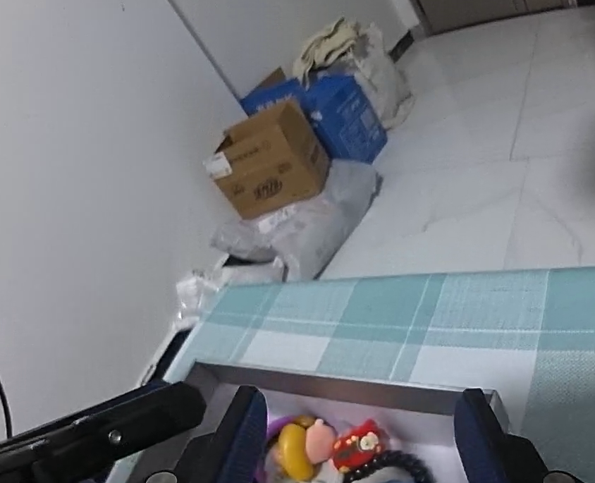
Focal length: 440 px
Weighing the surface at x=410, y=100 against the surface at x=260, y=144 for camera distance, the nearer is the surface at x=260, y=144.
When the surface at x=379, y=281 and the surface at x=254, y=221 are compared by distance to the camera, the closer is the surface at x=379, y=281.
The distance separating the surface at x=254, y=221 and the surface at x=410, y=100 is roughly 83.0 cm.
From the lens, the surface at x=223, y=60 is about 129.3 cm away.
